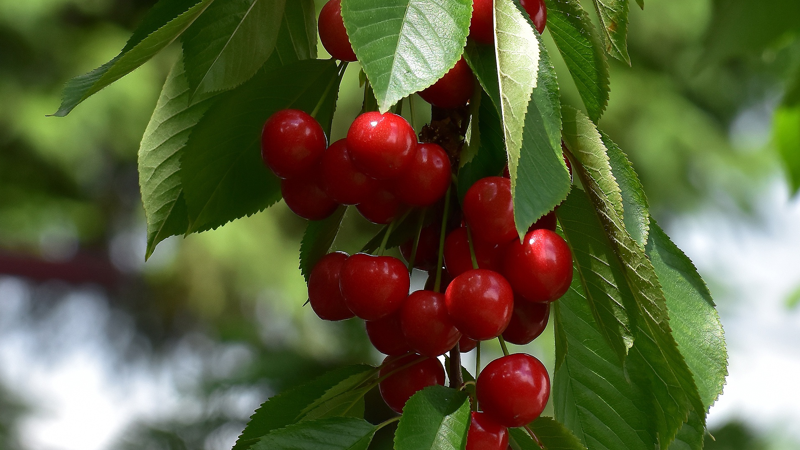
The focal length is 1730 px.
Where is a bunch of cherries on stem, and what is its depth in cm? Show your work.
Location: (453, 257)
Edge pixels: (294, 109), (539, 415)
Span in pixels = √((539 - 294)² + (415 - 109)²) = 392 px
Real span ≈ 9.8 cm
Depth = focal length · real span / span in pixels = 1730 · 9.8 / 392 = 43.2 cm
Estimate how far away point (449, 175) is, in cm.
44.1
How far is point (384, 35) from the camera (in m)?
0.41
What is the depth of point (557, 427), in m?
0.43
